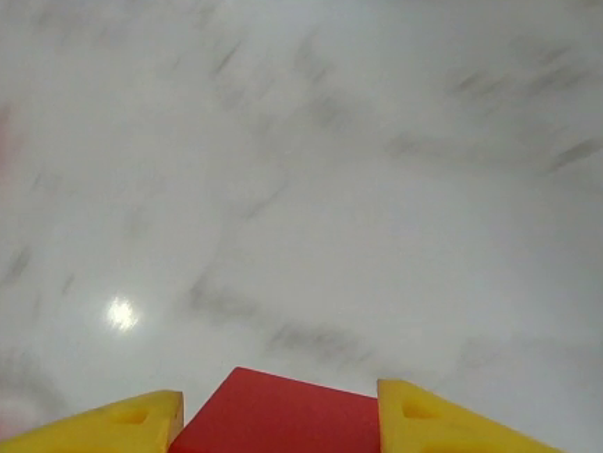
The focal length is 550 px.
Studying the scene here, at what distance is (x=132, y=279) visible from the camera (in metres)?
0.219

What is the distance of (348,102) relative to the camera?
0.694 ft

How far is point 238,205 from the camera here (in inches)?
8.44

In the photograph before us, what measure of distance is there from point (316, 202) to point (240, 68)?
6.5 centimetres

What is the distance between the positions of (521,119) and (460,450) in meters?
0.154

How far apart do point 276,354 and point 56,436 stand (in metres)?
0.136

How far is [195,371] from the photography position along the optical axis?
8.23 inches

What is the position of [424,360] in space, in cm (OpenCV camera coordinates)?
(4.2, 4.6, 19.4)

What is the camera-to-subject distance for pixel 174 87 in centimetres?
22.7

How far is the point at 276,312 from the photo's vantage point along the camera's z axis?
0.676 feet

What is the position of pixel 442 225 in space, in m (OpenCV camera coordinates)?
(0.050, -0.001, 0.199)

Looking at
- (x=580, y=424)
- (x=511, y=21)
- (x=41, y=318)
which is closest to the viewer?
(x=580, y=424)

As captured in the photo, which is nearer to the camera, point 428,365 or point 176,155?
point 428,365

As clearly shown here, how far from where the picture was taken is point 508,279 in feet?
0.631

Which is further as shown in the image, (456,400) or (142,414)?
(456,400)

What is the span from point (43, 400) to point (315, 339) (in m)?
0.116

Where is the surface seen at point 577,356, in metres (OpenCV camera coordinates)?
(0.090, 0.042, 0.186)

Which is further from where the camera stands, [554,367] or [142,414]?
[554,367]

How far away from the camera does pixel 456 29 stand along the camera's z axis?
0.680 feet

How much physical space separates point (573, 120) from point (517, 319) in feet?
0.236

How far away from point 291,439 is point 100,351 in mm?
165

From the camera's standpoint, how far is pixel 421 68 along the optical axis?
8.18 inches

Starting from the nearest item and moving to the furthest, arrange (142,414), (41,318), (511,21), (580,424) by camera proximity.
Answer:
(142,414), (580,424), (511,21), (41,318)
